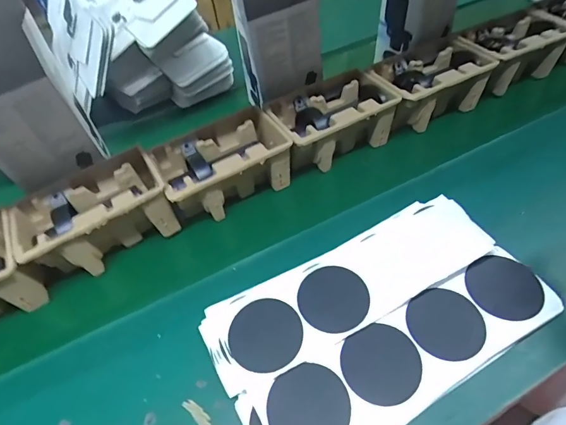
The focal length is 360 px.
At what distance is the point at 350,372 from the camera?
0.435 m

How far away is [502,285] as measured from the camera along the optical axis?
47.5 cm

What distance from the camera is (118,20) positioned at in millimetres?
899

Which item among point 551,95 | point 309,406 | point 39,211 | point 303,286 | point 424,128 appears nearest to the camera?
point 309,406

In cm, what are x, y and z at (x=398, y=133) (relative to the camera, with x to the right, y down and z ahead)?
(24.6, -16.7, 76.7)

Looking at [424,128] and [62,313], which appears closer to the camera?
[62,313]

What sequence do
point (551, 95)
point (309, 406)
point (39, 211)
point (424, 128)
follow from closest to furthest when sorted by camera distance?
point (309, 406) → point (39, 211) → point (424, 128) → point (551, 95)

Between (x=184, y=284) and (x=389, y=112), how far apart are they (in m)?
0.511

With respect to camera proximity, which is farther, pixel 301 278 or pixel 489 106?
pixel 489 106

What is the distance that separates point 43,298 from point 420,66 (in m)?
0.807

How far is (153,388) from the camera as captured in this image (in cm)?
47.8

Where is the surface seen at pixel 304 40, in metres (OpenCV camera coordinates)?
(0.044, -0.343, 0.727)

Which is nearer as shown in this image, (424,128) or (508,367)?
(508,367)

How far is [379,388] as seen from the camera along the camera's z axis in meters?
0.424

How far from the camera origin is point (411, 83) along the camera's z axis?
0.737 metres

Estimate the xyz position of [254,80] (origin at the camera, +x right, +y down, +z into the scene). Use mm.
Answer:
(-60, -281, 776)

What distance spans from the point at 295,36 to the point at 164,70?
13.80 inches

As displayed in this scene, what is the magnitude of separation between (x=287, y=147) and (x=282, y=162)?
0.038 m

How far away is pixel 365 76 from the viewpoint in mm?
728

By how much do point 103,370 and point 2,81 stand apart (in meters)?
1.157

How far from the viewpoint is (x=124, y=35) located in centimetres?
84.2

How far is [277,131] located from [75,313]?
0.465m

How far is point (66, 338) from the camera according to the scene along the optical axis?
62.2cm
